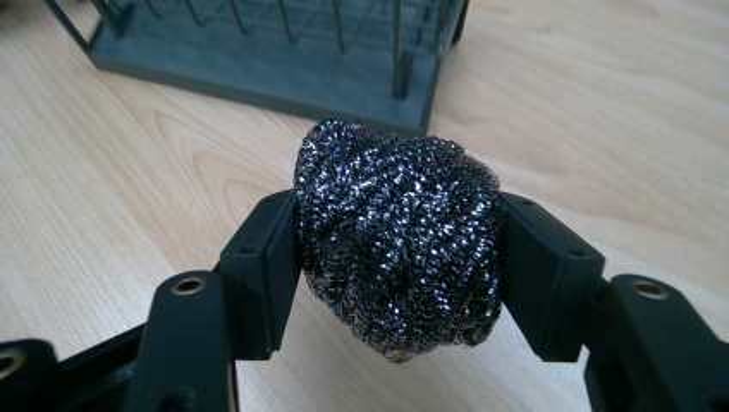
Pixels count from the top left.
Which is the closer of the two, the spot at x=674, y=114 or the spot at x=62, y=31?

the spot at x=674, y=114

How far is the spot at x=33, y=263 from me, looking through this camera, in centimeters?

about 18.5 cm

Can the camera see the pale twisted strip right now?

no

